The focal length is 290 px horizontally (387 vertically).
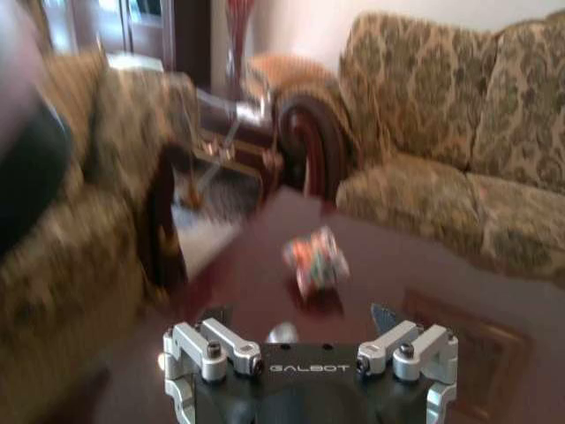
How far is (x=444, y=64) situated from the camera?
4.772ft

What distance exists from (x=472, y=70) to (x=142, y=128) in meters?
1.52

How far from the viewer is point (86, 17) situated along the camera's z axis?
2206mm

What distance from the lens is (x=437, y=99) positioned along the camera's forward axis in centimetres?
147.2

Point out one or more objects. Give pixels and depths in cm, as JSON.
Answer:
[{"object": "small colourful wrapper", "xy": [315, 259], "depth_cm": 48.5}]

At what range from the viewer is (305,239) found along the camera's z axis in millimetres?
620

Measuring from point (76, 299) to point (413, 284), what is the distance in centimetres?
75.7

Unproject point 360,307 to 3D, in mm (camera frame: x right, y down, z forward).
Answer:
(124, 114, 473)

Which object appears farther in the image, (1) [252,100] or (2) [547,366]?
(1) [252,100]

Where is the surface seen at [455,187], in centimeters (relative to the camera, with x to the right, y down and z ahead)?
(70.8, -8.7, 118.5)

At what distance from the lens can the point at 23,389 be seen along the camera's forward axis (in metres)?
0.66

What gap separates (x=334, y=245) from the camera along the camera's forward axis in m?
0.50

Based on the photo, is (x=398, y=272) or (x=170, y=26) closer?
(x=398, y=272)

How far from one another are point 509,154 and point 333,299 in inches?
54.49

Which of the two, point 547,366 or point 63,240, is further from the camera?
point 63,240

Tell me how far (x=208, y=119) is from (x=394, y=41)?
1027 millimetres

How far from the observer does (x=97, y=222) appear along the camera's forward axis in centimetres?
71.7

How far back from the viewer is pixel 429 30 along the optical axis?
4.842 ft
